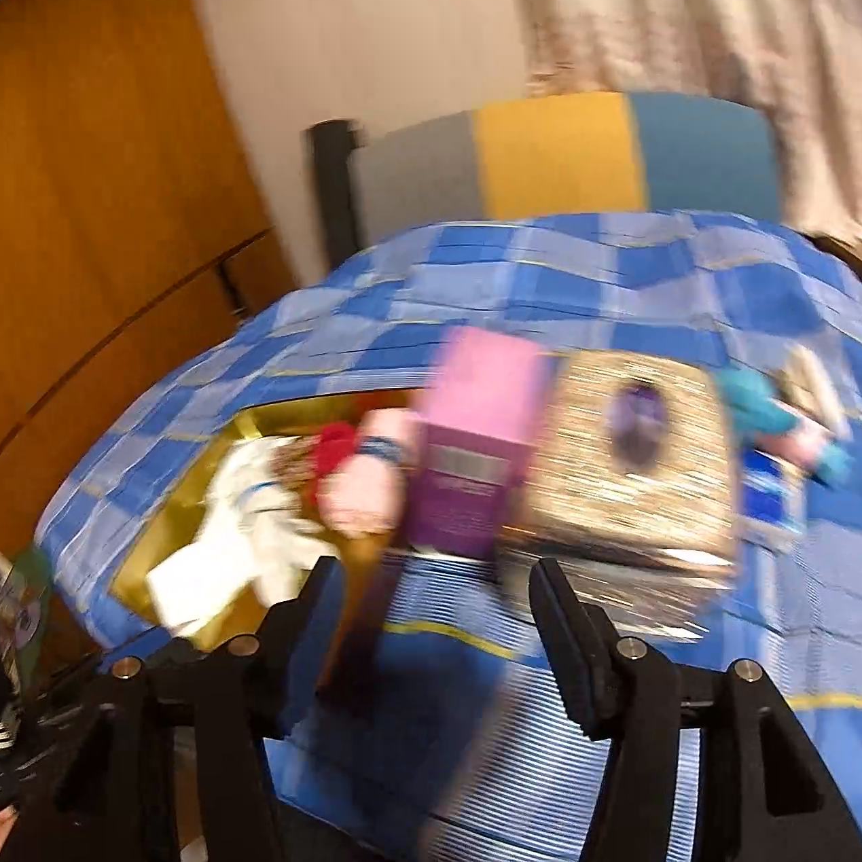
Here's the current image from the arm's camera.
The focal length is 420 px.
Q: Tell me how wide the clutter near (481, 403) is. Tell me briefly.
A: A gripper closing on the clutter near (481, 403) needs an opening of about 5.6 centimeters.
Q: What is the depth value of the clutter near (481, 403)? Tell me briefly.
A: The clutter near (481, 403) has a depth from the camera of 21.9 centimeters.
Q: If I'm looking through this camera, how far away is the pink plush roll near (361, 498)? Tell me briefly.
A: The pink plush roll near (361, 498) has a depth from the camera of 31.5 centimeters.
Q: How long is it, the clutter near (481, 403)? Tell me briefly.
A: At its longest, the clutter near (481, 403) measures roughly 15.1 centimeters.
